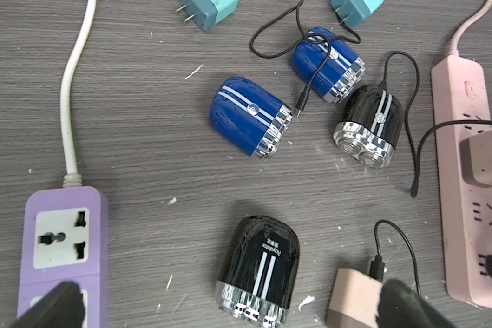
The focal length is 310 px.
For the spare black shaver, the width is 5.4 cm.
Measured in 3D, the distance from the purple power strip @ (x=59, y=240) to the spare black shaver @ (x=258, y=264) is 13.8 cm.
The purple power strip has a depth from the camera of 20.9 cm.
